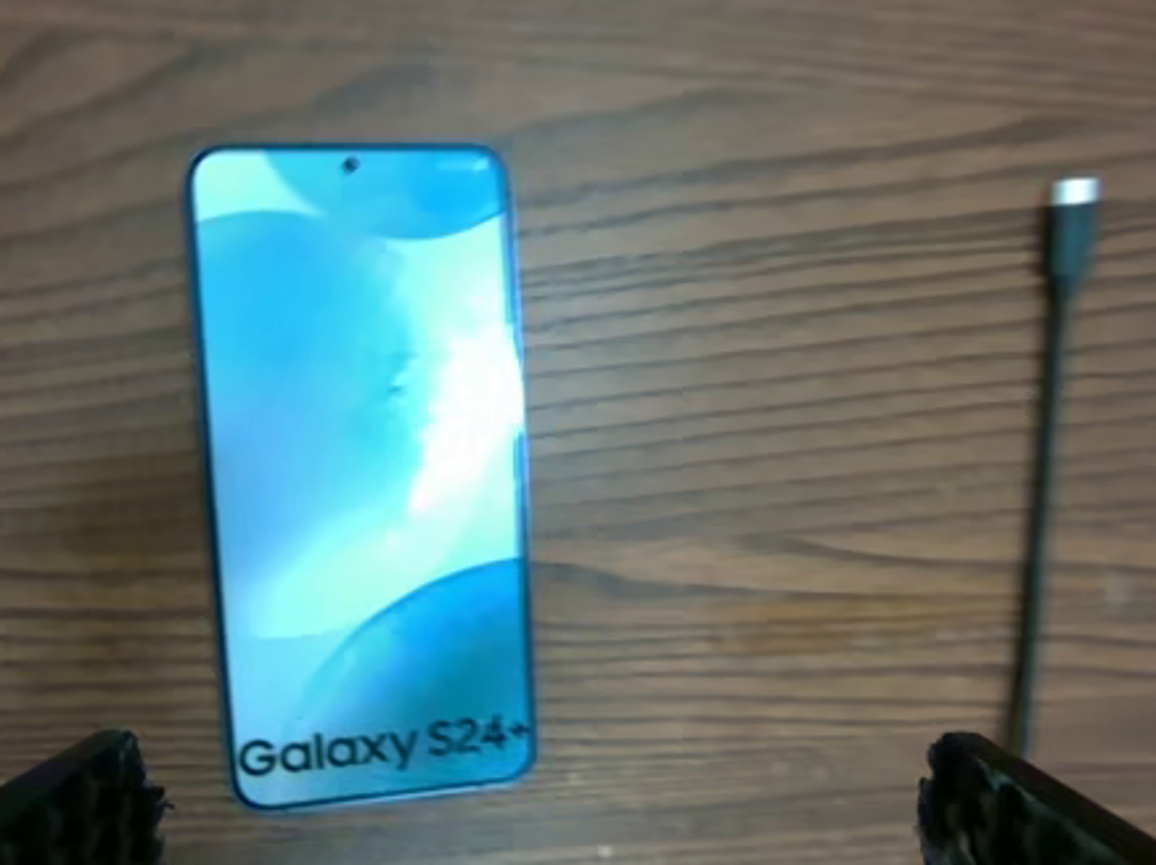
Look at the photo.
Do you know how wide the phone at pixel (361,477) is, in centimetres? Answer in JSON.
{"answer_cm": 7.5}

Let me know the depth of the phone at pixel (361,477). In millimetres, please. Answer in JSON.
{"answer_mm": 206}

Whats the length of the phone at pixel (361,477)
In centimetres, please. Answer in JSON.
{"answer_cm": 15.8}

